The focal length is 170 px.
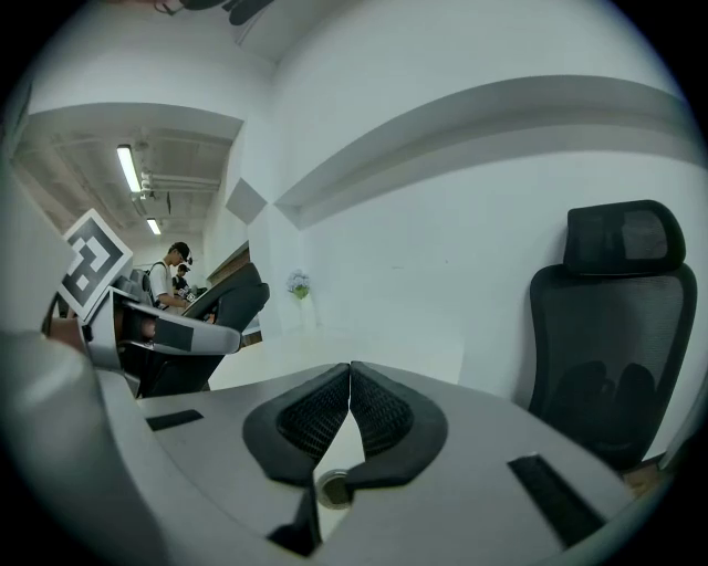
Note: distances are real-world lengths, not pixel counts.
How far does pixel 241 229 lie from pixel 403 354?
1.594 metres

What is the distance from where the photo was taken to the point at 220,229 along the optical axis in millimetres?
1958

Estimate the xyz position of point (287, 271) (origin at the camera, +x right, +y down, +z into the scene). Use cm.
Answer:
(-36.1, -4.6, 86.3)

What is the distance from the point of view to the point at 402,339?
2.013 ft

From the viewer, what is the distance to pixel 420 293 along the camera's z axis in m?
0.556

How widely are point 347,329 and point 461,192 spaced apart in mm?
722

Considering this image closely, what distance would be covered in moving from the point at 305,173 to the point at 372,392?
77.0cm

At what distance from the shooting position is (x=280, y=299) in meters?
0.827

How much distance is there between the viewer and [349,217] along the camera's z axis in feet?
2.327

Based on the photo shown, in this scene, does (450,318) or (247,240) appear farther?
(247,240)

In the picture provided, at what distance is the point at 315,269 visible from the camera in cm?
88.2

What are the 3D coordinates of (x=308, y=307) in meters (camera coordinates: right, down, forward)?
(-0.238, 0.145, 0.840)

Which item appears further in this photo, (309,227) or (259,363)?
(309,227)

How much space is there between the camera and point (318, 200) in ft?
2.682

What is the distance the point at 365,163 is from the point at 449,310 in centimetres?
63.8

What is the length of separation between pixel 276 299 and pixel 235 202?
0.677m

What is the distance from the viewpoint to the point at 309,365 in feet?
1.697

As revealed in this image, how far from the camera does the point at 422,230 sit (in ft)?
1.735

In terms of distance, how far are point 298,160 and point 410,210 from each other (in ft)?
1.788

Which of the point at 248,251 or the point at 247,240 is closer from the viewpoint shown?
the point at 247,240

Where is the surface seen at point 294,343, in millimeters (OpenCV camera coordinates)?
(-267, 286, 704)

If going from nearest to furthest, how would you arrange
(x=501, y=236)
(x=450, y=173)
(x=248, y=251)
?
(x=501, y=236) < (x=450, y=173) < (x=248, y=251)

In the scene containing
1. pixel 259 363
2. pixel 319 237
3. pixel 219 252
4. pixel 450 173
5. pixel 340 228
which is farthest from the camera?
pixel 219 252
